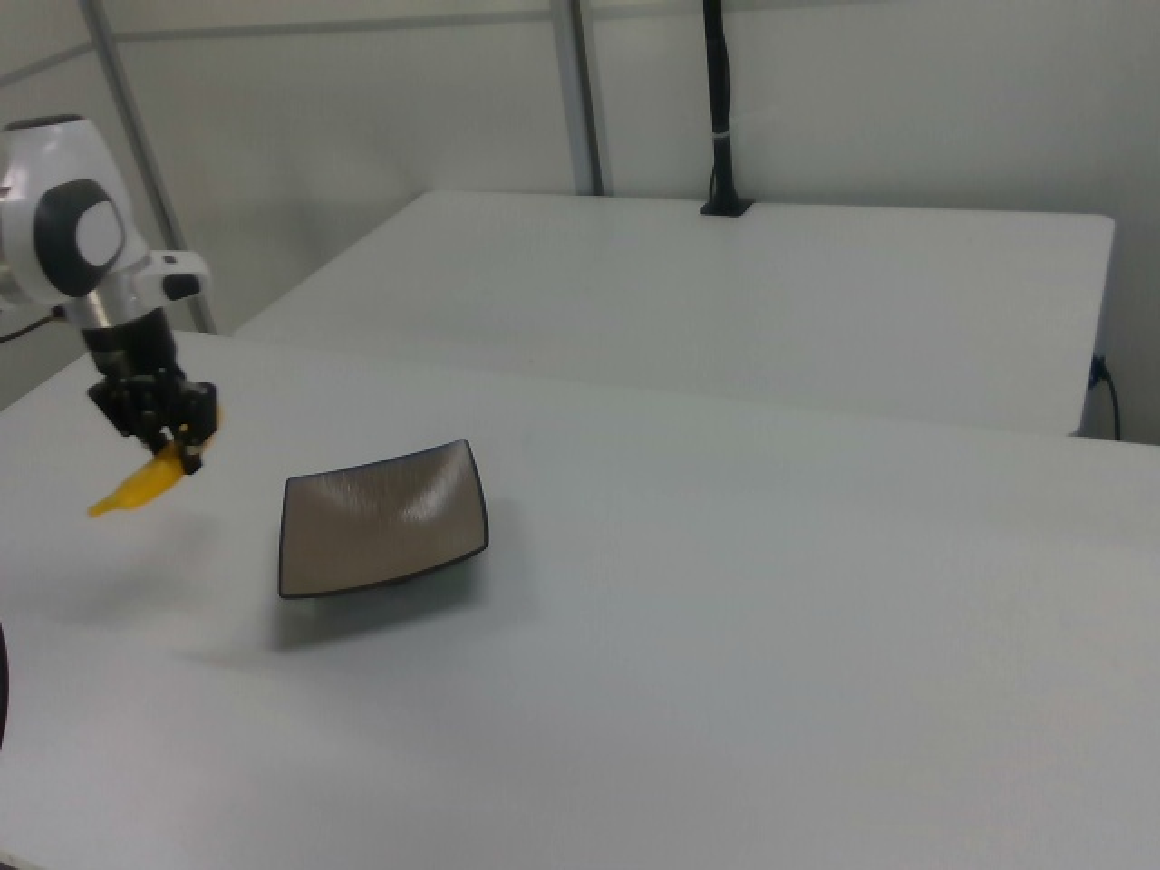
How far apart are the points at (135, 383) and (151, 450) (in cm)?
8.0
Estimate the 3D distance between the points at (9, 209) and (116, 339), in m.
0.17
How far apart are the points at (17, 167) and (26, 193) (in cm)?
3.7
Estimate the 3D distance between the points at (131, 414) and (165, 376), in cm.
6.8
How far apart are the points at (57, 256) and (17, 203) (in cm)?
4.9
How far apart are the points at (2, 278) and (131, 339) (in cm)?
15.5
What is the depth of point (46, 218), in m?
0.85
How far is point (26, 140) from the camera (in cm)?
89.6
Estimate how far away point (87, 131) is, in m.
0.93
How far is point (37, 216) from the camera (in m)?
0.85
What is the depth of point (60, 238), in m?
0.86
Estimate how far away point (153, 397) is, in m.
1.05
